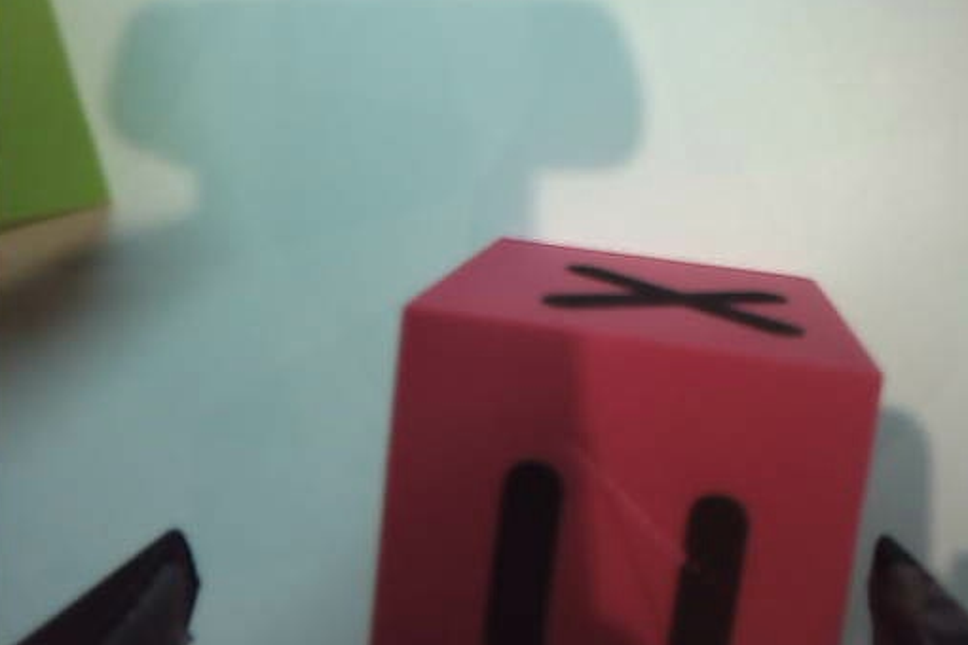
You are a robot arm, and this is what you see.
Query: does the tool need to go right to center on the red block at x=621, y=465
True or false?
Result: True.
